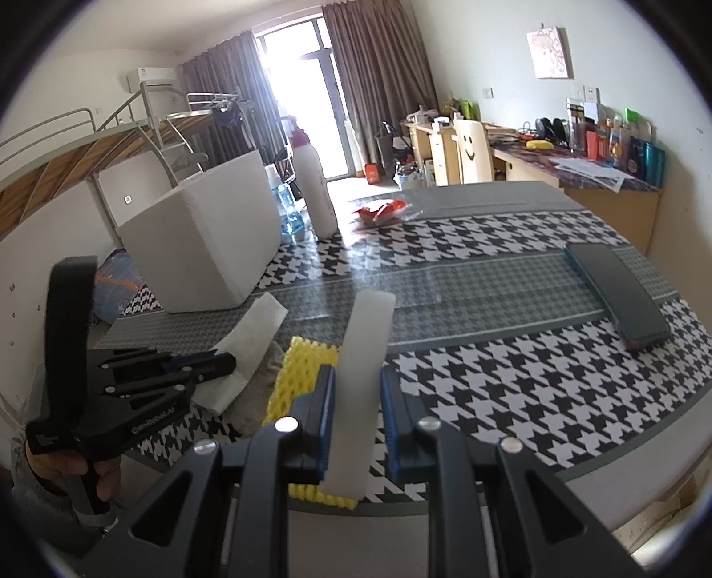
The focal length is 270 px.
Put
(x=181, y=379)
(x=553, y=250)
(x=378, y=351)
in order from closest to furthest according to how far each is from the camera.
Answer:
(x=378, y=351), (x=181, y=379), (x=553, y=250)

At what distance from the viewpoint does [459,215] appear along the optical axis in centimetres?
38.2

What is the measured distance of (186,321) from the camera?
323mm

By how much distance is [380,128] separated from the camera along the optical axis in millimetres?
3045

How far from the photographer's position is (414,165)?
233.4 cm

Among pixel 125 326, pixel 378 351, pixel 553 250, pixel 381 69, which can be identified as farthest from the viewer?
pixel 381 69

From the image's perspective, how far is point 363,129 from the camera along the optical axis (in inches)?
120.99

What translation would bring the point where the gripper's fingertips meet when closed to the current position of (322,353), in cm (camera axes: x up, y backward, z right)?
(0.1, -6.1, -2.5)

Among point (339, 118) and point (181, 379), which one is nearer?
point (181, 379)

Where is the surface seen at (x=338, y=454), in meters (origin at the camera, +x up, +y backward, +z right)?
(-0.064, -0.103, -0.008)

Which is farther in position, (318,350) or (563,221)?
(563,221)

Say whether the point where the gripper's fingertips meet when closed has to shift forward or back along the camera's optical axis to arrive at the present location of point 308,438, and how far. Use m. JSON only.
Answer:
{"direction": "back", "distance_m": 0.057}

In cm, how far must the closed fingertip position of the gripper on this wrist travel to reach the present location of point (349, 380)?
1.2

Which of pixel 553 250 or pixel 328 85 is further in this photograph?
pixel 328 85

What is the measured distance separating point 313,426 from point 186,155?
238.4cm

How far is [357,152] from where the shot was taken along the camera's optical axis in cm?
341.1

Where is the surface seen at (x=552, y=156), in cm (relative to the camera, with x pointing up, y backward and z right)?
(49.5, -64.3, 65.9)

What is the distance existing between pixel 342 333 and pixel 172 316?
28.5 centimetres

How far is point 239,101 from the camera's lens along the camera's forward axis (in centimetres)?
252.9

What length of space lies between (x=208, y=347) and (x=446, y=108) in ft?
9.64

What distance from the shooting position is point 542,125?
798mm

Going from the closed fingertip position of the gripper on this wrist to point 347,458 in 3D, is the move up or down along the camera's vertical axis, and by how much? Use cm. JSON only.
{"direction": "down", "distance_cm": 2.9}

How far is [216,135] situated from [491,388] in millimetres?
4366

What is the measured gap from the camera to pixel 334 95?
2921mm

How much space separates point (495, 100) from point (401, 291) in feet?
7.05

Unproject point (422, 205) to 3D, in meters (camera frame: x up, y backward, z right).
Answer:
(0.166, -0.435, 0.112)

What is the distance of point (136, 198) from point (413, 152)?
10.218 ft
